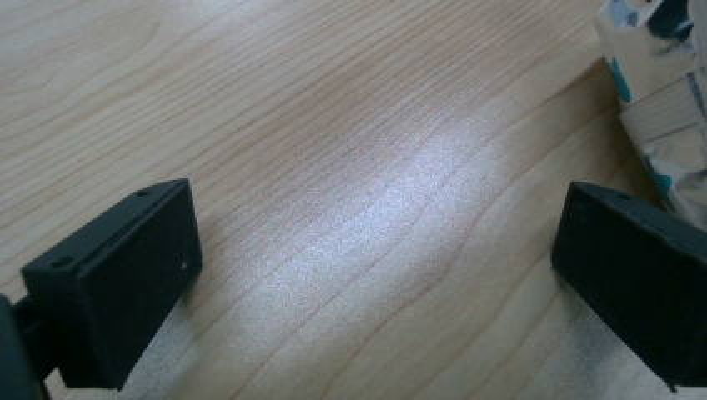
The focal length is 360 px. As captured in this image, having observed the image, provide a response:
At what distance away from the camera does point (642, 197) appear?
108 mm

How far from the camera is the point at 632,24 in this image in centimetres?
9.5

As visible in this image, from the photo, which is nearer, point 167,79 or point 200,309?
point 200,309

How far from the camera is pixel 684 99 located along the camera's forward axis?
0.085 metres

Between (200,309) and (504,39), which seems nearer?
(200,309)

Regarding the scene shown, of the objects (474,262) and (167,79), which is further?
(167,79)

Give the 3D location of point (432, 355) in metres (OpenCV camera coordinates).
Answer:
(0.020, 0.039, 0.090)

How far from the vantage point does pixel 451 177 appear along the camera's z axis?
4.28 inches

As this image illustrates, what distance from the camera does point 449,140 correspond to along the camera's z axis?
11.3 cm

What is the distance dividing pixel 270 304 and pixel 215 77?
7.8 centimetres

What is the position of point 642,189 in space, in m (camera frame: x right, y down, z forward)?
(0.087, -0.003, 0.109)

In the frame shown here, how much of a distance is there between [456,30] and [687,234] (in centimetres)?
9.9

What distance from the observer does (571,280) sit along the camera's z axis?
0.277 ft

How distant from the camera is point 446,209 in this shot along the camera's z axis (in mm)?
105

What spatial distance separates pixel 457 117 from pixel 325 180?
1.88 inches

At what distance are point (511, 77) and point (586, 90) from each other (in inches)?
1.01

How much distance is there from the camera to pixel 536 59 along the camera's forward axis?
0.417 ft
